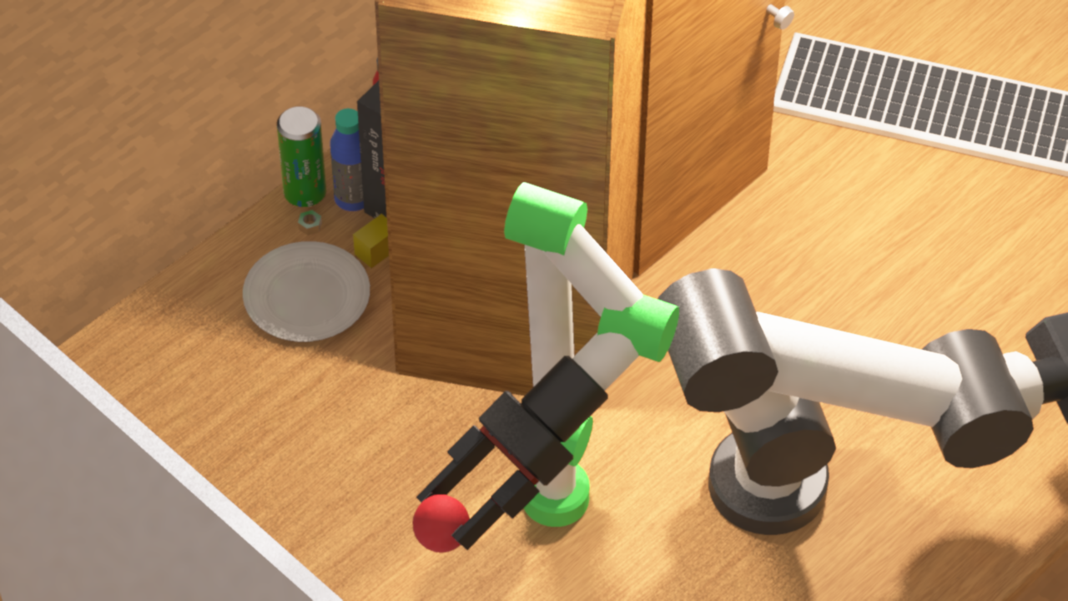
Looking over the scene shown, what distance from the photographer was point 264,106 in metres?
4.898

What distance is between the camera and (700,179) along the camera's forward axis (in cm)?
344.8

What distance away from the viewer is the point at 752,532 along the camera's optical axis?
10.650ft

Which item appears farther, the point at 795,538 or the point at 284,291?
the point at 284,291

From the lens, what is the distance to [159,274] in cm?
347.6

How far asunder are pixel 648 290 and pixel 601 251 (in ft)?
2.113

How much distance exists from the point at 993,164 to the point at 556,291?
35.27 inches

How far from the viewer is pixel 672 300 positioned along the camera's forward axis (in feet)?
9.932

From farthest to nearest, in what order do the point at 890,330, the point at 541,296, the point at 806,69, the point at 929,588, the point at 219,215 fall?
the point at 219,215 → the point at 806,69 → the point at 890,330 → the point at 929,588 → the point at 541,296

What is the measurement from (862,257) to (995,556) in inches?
17.51

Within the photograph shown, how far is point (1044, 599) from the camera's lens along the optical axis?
14.111 feet

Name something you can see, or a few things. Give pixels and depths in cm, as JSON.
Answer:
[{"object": "nut", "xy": [307, 218], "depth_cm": 352.2}, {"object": "block", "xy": [372, 241], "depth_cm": 345.9}]

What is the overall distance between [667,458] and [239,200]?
1628 millimetres

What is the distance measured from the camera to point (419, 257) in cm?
320.3

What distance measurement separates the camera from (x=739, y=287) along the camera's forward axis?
9.959ft

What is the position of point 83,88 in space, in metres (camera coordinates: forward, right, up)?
(4.922, -0.768, 0.362)

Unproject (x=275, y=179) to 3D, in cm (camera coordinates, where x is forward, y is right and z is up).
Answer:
(479.8, -42.9, 20.0)
